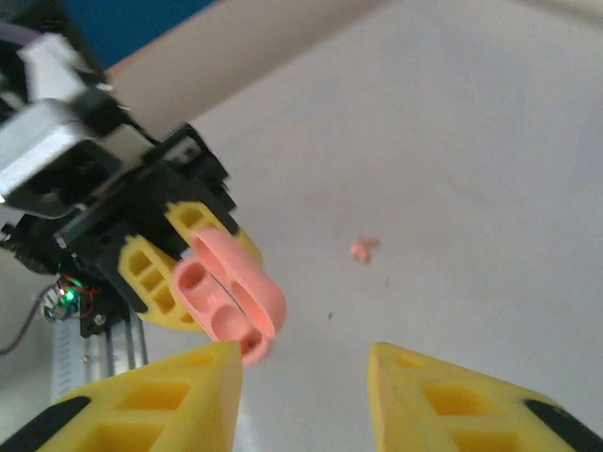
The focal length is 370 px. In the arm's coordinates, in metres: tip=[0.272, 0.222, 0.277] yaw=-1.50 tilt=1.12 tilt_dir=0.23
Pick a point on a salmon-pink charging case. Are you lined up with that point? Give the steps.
Salmon-pink charging case: pixel (222, 286)
Going straight down, the gripper lands at: (404, 451)
Offset right in the picture ≈ -0.054 m
Offset up in the picture ≈ 0.049 m
Picture right, in the arm's axes = (cos(yaw), sin(yaw)) = (cos(-1.50), sin(-1.50)) = (0.071, -0.997)
Picture up, in the arm's axes = (-sin(yaw), cos(yaw)) = (0.997, 0.071)
Move = offset right * picture right + offset up * picture up = -0.054 * (0.071, -0.997) + 0.049 * (0.997, 0.071) = (0.045, 0.057) m
New position = tip + move = (0.272, 0.222) + (0.045, 0.057) = (0.317, 0.279) m
Distance to move = sqrt(0.045^2 + 0.057^2) = 0.073 m
Lined up (within 0.02 m)? 0.073 >= 0.02, so no
